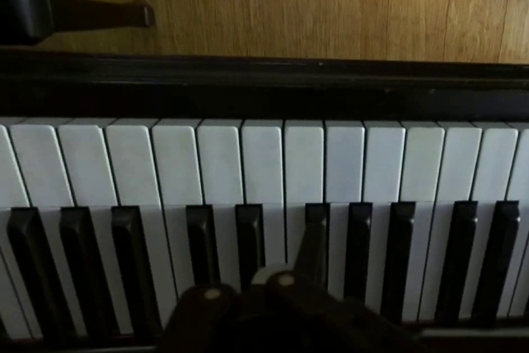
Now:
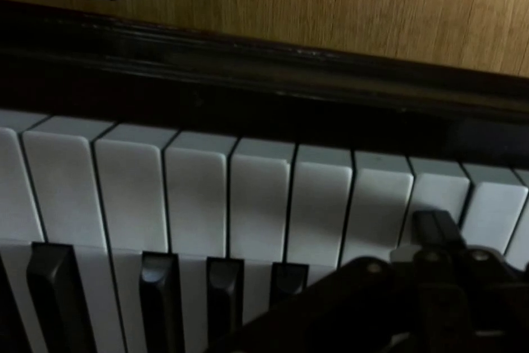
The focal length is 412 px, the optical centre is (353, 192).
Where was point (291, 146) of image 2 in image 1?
[110, 118]
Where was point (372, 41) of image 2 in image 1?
[303, 61]
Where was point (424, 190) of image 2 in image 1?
[206, 138]
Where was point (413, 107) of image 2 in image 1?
[195, 81]
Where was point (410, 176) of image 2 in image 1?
[191, 128]
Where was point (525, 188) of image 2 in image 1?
[278, 128]
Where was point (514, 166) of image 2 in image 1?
[284, 118]
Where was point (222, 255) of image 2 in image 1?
[72, 204]
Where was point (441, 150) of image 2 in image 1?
[224, 111]
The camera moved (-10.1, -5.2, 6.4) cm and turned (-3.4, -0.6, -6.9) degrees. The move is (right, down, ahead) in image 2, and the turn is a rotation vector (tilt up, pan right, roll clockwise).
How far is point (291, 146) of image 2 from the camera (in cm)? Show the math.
In image 1: (110, 118)
Lens distortion: small
Without the rotation = (110, 118) rotated by (3.4, 0.6, 6.9) degrees = (124, 64)
Parallax in x = 124 - 291 = -167 px
Pixels from centre = 124 - 353 = -229 px
Depth = (focal length * move right - pixels from centre * move ahead) / parallax = (412 * (-10.1) - (-229) * 6.4) / (-167) = (-4161.2 - (-1465.6)) / (-167) = -2695.6 / (-167) = 16.1 cm
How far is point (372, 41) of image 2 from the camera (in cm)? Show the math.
In image 1: (303, 61)
Lens distortion: small
Without the rotation = (303, 61) rotated by (3.4, 0.6, 6.9) degrees = (324, 29)
Parallax in x = 324 - 372 = -48 px
Pixels from centre = 324 - 353 = -29 px
Depth = (focal length * move right - pixels from centre * move ahead) / parallax = (412 * (-10.1) - (-29) * 6.4) / (-48) = (-4161.2 - (-185.6)) / (-48) = -3975.6 / (-48) = 82.8 cm
